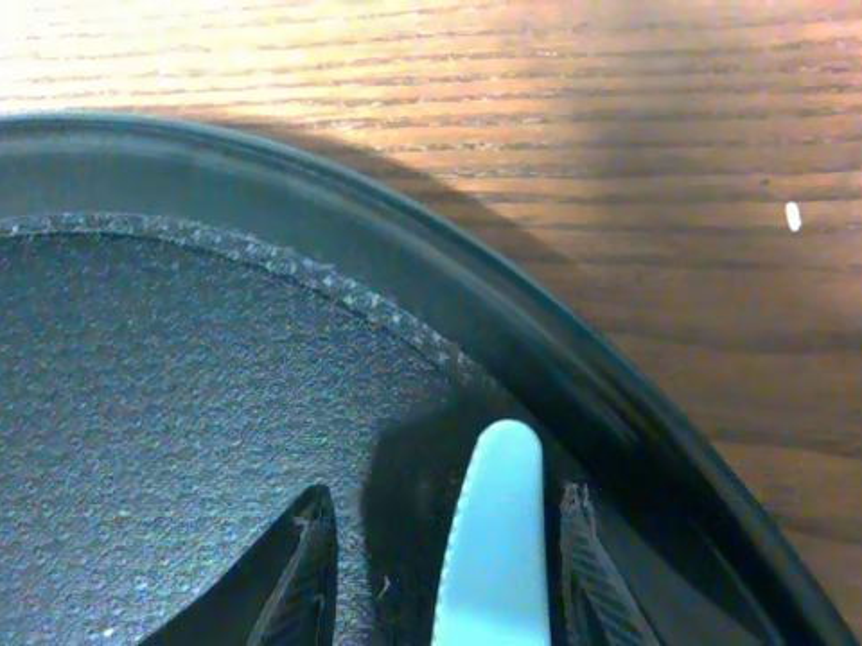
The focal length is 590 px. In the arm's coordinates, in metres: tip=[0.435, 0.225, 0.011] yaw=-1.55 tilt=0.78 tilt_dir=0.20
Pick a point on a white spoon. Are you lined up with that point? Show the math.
White spoon: pixel (494, 537)
Spot straight below the gripper: (451, 534)
Error right in the image ≈ 0.007 m
Error up in the image ≈ 0.000 m
Image right, in the arm's axes = (cos(yaw), sin(yaw)) = (cos(-1.55), sin(-1.55)) = (0.021, -1.000)
Image up, in the arm's axes = (-sin(yaw), cos(yaw)) = (1.000, 0.021)
Move = error right * image right + error up * image up = 0.007 * (0.021, -1.000) + 0.000 * (1.000, 0.021) = (0.000, -0.007) m
New position = tip + move = (0.435, 0.225) + (0.000, -0.007) = (0.435, 0.218) m
Length of the move = sqrt(0.000^2 + (-0.007)^2) = 0.007 m
Lined up (within 0.02 m)? 0.007 < 0.02, so yes
